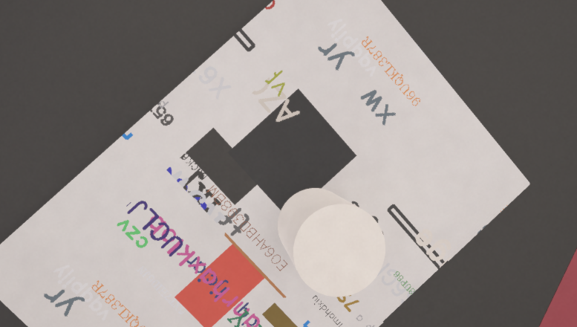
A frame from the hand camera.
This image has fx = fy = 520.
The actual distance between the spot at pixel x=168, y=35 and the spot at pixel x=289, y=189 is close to 3.4 inches.
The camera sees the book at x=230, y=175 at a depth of 9.0 inches.
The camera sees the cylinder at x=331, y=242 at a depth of 7.3 inches.
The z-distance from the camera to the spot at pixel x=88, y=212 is 8.7 inches.
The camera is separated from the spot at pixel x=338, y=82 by 9.1 inches.
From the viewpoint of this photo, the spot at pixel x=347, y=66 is 9.1 inches away.
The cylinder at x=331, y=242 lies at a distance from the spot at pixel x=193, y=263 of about 2.9 inches.
